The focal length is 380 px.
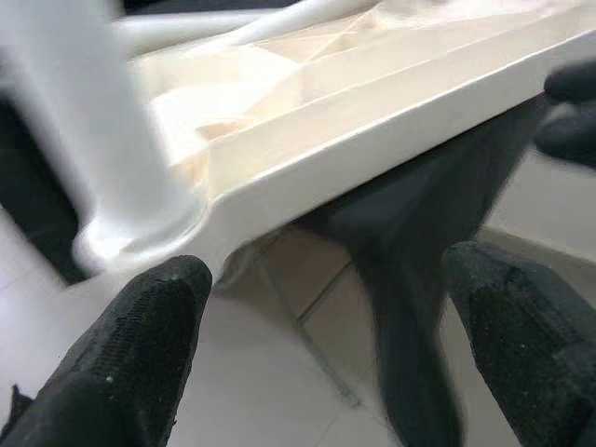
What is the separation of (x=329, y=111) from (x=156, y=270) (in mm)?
173

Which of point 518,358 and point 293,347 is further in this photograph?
point 293,347

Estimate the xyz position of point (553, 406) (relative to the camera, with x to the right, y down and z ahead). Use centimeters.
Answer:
(4.1, 2.9, 6.1)

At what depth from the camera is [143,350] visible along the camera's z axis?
0.067 metres

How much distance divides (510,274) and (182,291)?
0.067 meters

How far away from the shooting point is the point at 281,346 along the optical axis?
870mm

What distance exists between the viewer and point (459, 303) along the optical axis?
3.56 inches

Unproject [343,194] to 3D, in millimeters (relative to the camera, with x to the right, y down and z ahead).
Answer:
(26, -20, 235)

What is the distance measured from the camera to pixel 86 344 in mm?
64

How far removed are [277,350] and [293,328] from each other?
64 millimetres

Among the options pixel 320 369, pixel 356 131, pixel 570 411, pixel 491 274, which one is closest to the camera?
pixel 570 411

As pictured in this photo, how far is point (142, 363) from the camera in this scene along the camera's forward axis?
6.5cm

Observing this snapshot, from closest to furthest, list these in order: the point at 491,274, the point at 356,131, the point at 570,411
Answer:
the point at 570,411
the point at 491,274
the point at 356,131

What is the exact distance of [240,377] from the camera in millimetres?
842

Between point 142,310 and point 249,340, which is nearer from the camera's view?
point 142,310

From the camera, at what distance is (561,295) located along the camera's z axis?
67 millimetres

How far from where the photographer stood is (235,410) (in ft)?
2.660

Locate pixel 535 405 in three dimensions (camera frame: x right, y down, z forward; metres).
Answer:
(0.040, 0.031, 0.064)

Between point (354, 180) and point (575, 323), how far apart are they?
0.175 metres

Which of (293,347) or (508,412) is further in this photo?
(293,347)

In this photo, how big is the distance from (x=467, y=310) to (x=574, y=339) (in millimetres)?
26

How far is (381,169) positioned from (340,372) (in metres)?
0.692

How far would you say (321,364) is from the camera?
2.762ft
